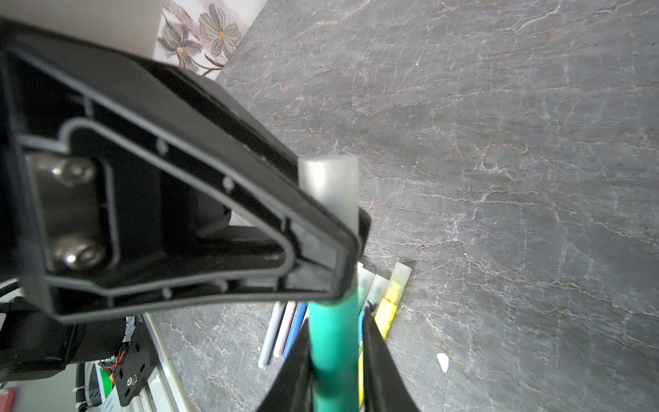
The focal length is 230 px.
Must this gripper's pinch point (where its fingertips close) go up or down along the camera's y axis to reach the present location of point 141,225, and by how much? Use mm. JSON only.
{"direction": "up", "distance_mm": 43}

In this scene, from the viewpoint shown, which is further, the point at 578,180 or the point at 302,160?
the point at 578,180

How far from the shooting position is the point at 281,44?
50.6cm

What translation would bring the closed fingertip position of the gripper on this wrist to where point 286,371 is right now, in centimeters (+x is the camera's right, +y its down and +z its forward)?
(-1.4, -0.4, -2.8)

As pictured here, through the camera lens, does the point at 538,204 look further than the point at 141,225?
Yes

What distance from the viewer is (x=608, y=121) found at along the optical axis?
7.92 inches

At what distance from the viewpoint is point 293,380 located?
63 millimetres

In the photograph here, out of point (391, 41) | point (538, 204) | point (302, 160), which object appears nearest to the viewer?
point (302, 160)

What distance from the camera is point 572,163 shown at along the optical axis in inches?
7.95

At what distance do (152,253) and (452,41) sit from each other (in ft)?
1.23

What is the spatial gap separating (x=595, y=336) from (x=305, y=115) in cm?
38.8

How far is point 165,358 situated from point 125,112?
0.42 metres

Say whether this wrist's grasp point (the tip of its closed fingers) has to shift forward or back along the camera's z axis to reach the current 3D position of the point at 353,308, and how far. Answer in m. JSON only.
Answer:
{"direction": "back", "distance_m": 0.020}

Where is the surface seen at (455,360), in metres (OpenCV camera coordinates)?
(0.096, 0.125, 0.191)

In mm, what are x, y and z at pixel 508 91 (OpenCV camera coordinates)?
(181, -106, 249)

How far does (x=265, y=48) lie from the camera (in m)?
0.53

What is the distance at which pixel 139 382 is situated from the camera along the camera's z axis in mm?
323

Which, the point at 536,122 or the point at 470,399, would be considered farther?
the point at 536,122

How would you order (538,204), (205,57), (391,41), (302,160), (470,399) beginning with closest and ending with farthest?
(302,160) → (470,399) → (538,204) → (391,41) → (205,57)

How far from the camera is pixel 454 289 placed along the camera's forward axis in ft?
0.68

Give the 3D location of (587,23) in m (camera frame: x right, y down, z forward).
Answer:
(0.255, -0.167, 0.237)

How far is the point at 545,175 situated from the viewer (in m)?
0.21

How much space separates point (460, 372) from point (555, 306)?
86 millimetres

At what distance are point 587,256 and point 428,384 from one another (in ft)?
0.51

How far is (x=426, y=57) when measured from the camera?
31.4 centimetres

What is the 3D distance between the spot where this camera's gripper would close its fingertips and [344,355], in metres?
0.02

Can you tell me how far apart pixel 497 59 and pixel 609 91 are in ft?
0.34
